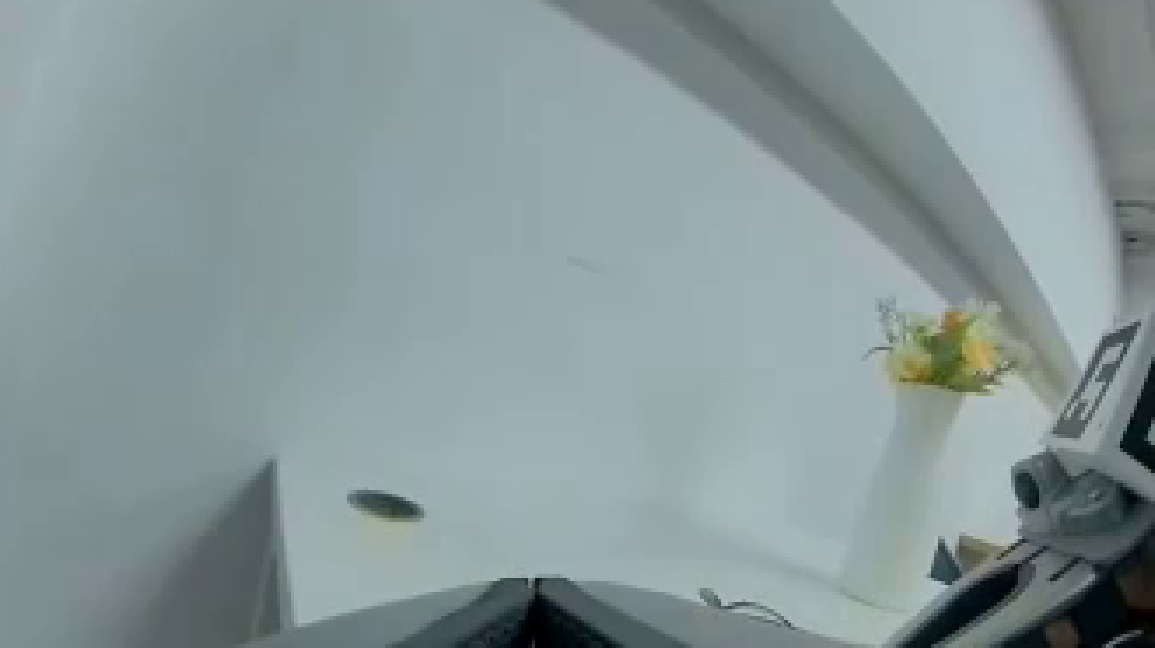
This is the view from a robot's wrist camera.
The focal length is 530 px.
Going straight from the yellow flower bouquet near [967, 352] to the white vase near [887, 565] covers 9.3 inches.
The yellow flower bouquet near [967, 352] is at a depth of 17.2 inches.
